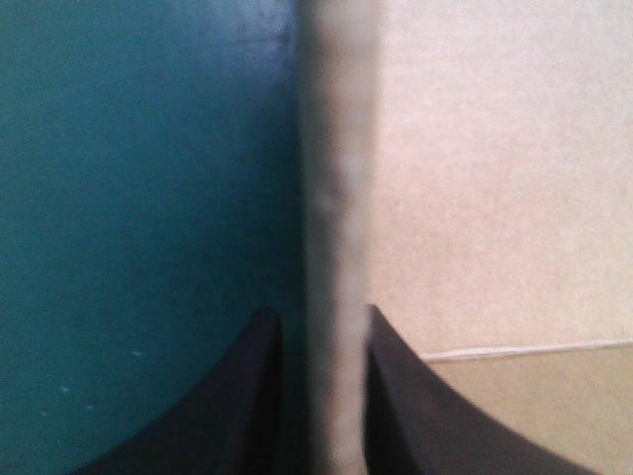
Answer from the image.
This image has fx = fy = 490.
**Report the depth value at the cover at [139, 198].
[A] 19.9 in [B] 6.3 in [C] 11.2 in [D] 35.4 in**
[B] 6.3 in

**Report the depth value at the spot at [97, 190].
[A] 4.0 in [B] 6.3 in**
[B] 6.3 in

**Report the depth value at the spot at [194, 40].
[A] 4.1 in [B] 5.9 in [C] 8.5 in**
[B] 5.9 in

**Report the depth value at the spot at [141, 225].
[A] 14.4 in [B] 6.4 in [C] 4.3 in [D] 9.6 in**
[B] 6.4 in

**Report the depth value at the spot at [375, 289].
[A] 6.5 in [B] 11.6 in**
[A] 6.5 in

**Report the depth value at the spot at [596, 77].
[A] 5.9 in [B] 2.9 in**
[A] 5.9 in

